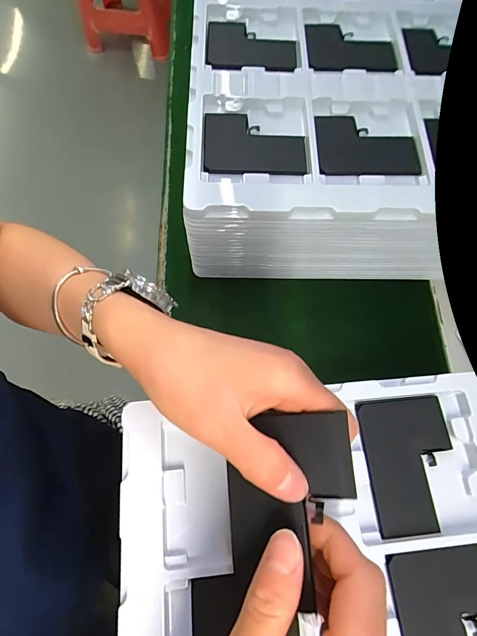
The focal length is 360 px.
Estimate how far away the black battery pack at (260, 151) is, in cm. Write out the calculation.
Edge pixels: (203, 144), (305, 145)
Actual size ≈ 9.0 cm
Apparent size = √((305 - 203)² + (145 - 144)²) = 102 px
Depth = focal length × actual size / apparent size = 360 × 9.0 / 102 = 31.8 cm
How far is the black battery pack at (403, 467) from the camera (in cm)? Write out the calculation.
Edge pixels: (397, 398), (424, 535)
Actual size ≈ 10.2 cm
Apparent size = √((424 - 397)² + (535 - 398)²) = 140 px
Depth = focal length × actual size / apparent size = 360 × 10.2 / 140 = 26.2 cm
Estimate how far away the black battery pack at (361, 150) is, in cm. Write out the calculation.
Edge pixels: (317, 147), (416, 147)
Actual size ≈ 8.9 cm
Apparent size = 416 - 317 = 99 px
Depth = focal length × actual size / apparent size = 360 × 8.9 / 99 = 32.4 cm
